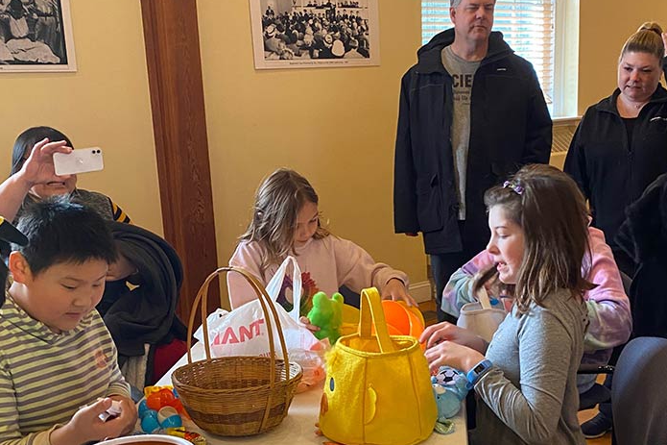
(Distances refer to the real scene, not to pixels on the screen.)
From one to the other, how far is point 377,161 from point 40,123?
1768 mm

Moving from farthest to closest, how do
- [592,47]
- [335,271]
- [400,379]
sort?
1. [592,47]
2. [335,271]
3. [400,379]

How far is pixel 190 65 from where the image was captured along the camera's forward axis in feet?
9.86

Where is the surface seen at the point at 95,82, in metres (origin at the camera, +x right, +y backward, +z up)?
(-1.00, -2.86, 0.59)

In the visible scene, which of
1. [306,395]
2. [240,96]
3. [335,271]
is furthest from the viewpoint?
[240,96]

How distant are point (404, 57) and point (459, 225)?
142cm

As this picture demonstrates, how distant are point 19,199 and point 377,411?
112cm

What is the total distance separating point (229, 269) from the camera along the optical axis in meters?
1.33

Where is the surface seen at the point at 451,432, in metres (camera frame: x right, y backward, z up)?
(0.22, -1.24, -0.39)

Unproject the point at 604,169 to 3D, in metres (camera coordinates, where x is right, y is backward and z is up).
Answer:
(1.10, -2.76, 0.22)

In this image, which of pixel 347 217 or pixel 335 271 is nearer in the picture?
pixel 335 271

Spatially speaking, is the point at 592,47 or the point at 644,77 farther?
the point at 592,47

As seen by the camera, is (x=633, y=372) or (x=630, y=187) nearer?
(x=633, y=372)

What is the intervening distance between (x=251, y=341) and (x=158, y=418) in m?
0.26

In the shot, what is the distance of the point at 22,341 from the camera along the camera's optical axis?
1.20 meters

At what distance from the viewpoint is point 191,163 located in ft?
10.0

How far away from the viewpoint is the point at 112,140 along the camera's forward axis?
2.94 m

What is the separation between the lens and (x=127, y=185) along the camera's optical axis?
2997 millimetres

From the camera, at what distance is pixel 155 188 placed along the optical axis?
3.08 metres

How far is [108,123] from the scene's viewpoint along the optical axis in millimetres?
2919

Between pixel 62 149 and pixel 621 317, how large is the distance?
154cm

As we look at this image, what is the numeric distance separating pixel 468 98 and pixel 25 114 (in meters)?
1.77

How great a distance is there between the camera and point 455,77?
8.79 feet
